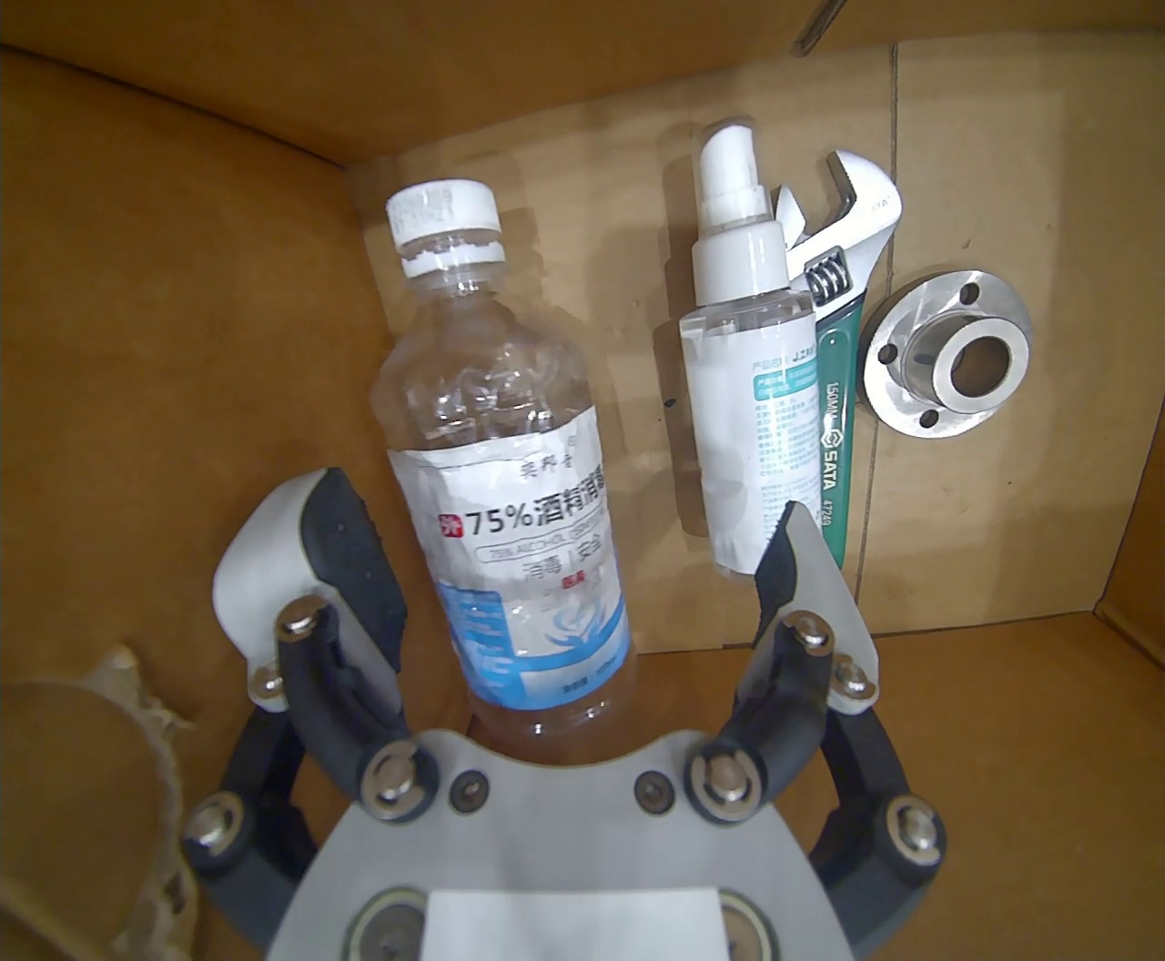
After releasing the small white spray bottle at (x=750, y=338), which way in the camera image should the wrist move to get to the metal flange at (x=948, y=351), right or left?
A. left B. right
B
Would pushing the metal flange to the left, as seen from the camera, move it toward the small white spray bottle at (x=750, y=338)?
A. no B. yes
B
